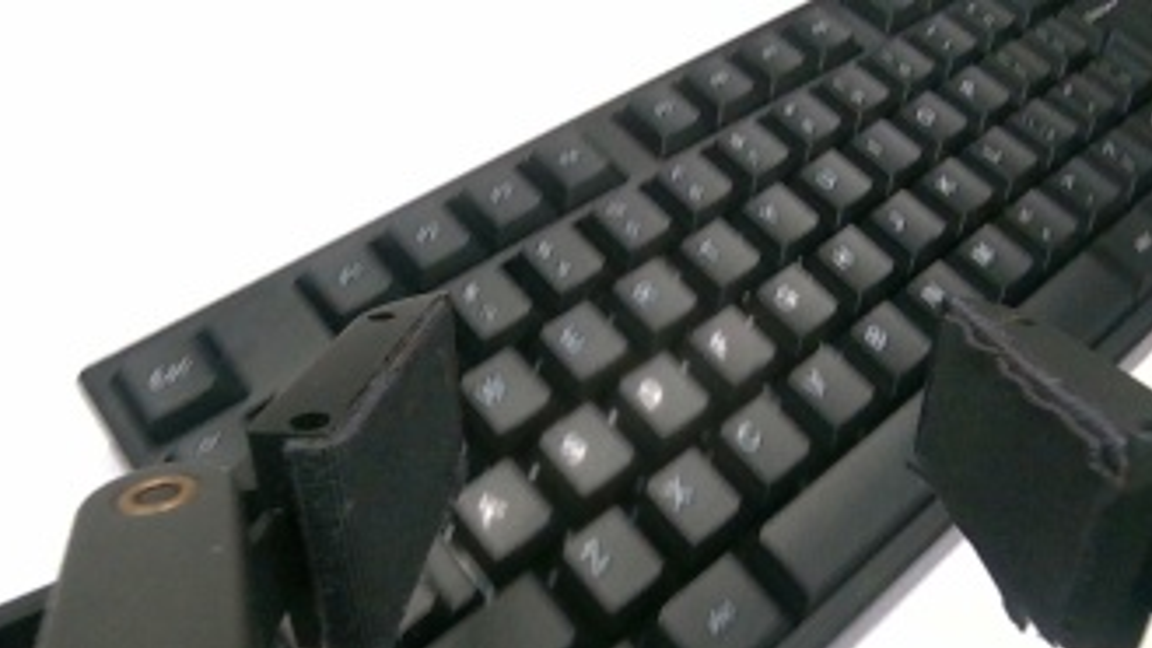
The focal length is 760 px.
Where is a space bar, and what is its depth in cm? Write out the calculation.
Position in the image: (849, 513)
Endpoints: (827, 470), (884, 537)
Size in the image = √((884 − 827)² + (537 − 470)²) = 88 px
Real size ≈ 1.6 cm
Distance from the camera = focal length × real size / size in the image = 760 × 1.6 / 88 = 13.8 cm
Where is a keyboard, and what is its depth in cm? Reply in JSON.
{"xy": [698, 260], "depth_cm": 16.3}
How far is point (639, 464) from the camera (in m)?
0.14
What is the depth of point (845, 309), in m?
0.17
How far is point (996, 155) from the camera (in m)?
0.19
